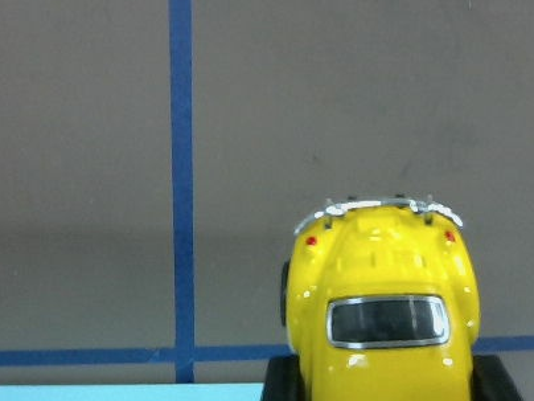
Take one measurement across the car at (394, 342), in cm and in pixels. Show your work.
Actual size ≈ 4.3 cm
Edges: (290, 342), (473, 342)
Apparent size = 473 - 290 = 183 px
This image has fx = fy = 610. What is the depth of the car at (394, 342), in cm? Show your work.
Distance = focal length * actual size / apparent size = 610 * 4.3 / 183 = 14.3 cm
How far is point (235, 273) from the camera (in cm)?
32.7
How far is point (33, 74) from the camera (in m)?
0.28
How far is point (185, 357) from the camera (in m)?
0.34
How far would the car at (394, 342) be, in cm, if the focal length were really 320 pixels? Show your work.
Distance = focal length * actual size / apparent size = 320 * 4.3 / 183 = 7.5 cm
